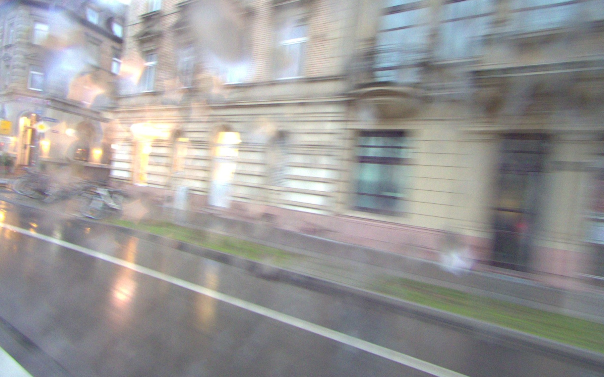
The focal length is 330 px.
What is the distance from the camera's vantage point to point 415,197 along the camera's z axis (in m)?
9.26

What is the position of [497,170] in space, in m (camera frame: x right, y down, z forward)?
(5.16, -0.46, 8.62)

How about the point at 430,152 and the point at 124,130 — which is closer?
the point at 430,152

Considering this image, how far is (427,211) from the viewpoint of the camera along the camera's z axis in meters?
9.05

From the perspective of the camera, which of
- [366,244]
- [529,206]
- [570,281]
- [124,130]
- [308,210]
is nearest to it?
[570,281]

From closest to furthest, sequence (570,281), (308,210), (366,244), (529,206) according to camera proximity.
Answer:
(570,281), (529,206), (366,244), (308,210)

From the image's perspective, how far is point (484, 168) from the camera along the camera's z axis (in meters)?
8.29

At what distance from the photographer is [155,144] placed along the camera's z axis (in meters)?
16.2

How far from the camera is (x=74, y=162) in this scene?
93.5 ft

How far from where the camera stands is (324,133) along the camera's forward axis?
1114 cm

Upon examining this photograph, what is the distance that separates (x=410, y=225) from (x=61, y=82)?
30.6 meters

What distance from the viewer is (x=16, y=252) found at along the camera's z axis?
585 inches

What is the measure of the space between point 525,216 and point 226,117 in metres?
10.9

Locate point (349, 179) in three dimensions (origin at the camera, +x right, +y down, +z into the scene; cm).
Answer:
(155, -26, 1065)

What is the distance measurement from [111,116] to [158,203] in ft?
21.3

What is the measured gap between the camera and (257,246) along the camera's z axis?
8545 millimetres

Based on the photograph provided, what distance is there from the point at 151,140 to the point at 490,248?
15180 millimetres

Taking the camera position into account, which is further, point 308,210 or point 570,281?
point 308,210

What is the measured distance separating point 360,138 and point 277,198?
12.3 feet

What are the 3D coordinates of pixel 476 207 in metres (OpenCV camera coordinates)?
(4.44, 0.47, 8.25)

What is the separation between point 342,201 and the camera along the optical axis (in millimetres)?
10557

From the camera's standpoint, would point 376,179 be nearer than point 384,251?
No

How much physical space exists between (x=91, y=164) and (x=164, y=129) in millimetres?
19164
